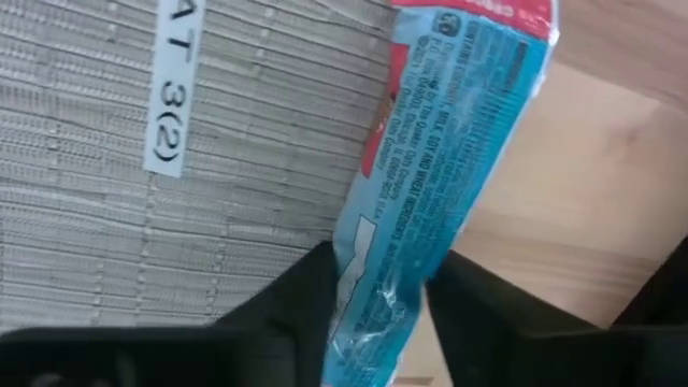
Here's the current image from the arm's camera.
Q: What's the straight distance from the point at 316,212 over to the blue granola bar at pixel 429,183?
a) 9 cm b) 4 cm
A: b
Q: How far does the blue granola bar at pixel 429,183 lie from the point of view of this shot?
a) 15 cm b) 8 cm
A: b
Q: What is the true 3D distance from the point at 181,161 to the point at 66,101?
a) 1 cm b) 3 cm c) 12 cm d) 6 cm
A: b
